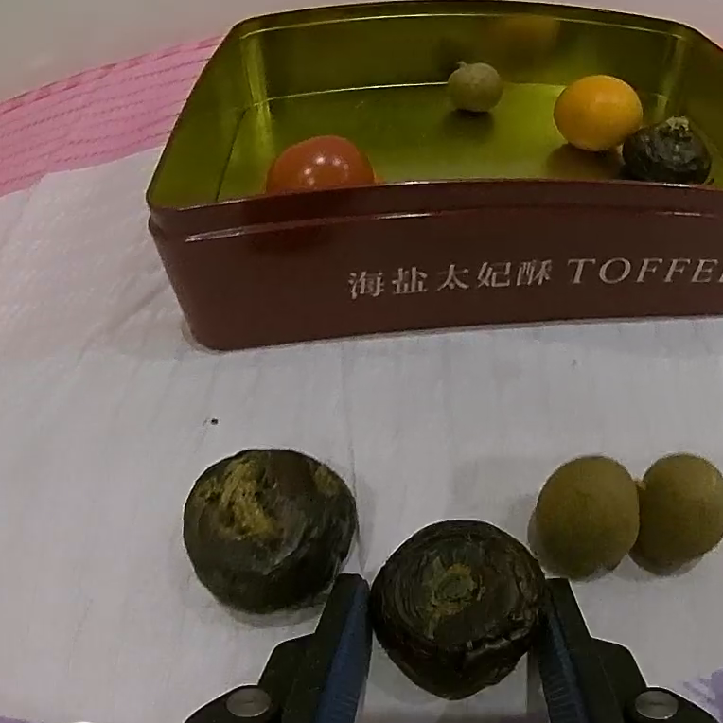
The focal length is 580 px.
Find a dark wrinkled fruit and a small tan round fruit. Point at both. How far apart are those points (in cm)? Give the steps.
Dark wrinkled fruit: at (270, 520), depth: about 11.1 cm
Small tan round fruit: at (586, 520), depth: about 12.0 cm
Difference across the image: about 6.4 cm
Depth difference = 12.0 - 11.1 = 0.9 cm
Total distance = sqrt(difference across the image^2 + depth difference^2) = sqrt(6.4^2 + 0.9^2) = 6.5 cm
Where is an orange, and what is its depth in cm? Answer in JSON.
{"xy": [596, 114], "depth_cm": 20.6}
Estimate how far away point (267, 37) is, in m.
0.220
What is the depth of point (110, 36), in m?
0.281
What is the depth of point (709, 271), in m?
0.161
